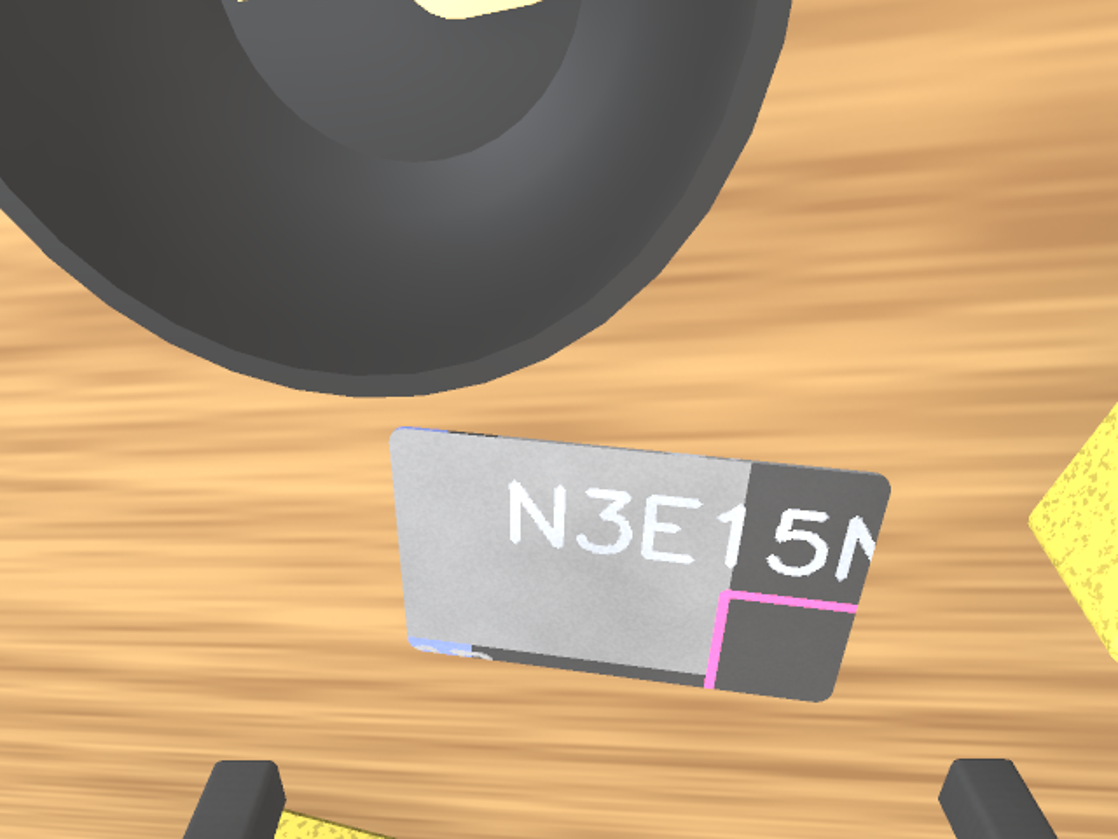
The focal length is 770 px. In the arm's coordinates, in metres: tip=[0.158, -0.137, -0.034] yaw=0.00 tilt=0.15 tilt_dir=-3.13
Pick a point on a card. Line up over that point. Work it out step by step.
Card: at (633, 560)
Where the gripper would land: (629, 616)
Error right in the picture ≈ 0.000 m
Error up in the picture ≈ 0.014 m
Picture right, in the arm's axes = (cos(yaw), sin(yaw)) = (cos(0.00), sin(0.00)) = (1.000, 0.000)
Picture up, in the arm's axes = (-sin(yaw), cos(yaw)) = (0.000, 1.000)
Move = error right · picture right + error up · picture up = 0.000 · (1.000, 0.000) + 0.014 · (0.000, 1.000) = (0.000, 0.014) m
Goal = tip + move = (0.158, -0.137) + (0.000, 0.014) = (0.158, -0.123) m
Distance to move = √(0.000² + 0.014²) = 0.014 m
Lined up already (within 0.02 m)? 0.014 < 0.02, so yes
